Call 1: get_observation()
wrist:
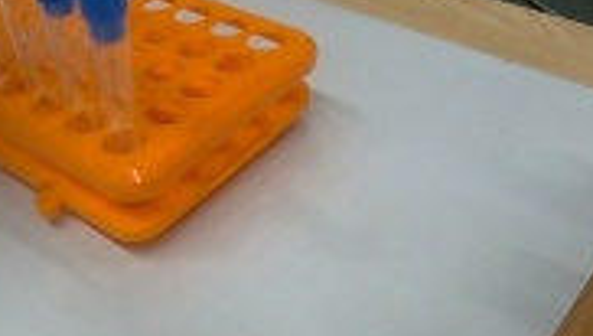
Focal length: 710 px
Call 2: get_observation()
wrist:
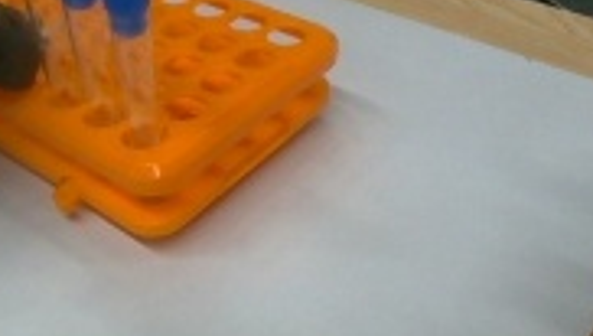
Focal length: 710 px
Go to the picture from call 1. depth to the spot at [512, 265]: 29 centimetres
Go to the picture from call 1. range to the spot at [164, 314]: 27 centimetres
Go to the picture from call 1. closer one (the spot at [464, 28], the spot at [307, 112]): the spot at [307, 112]
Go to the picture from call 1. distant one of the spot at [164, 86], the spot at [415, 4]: the spot at [415, 4]
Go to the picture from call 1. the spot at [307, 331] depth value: 26 centimetres
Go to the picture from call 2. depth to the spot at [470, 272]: 28 centimetres
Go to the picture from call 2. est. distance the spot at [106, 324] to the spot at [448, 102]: 20 centimetres
